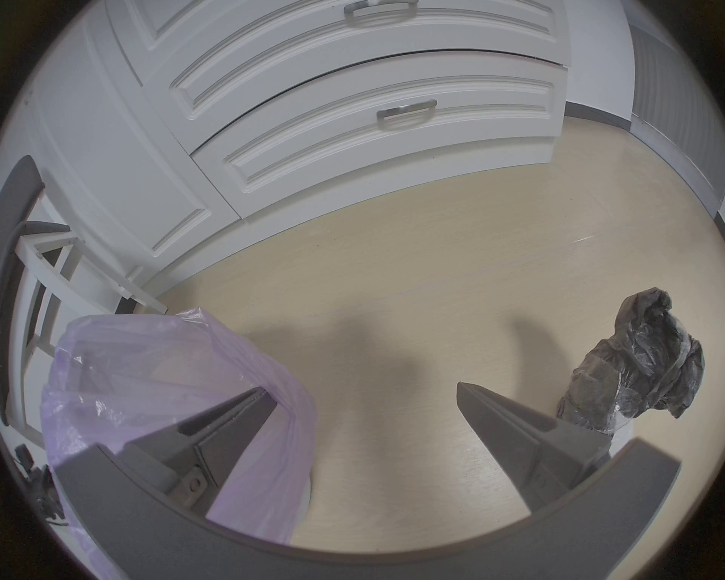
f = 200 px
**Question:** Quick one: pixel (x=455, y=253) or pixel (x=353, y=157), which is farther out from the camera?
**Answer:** pixel (x=353, y=157)

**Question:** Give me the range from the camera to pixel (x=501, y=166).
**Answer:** approx. 35.3 cm

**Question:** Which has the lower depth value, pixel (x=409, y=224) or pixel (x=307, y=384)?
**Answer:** pixel (x=307, y=384)

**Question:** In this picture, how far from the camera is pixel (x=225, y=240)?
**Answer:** approx. 44.1 cm

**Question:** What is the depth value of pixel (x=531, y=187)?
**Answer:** approx. 30.6 cm

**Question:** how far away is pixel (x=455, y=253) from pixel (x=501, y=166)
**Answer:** approx. 30.6 cm

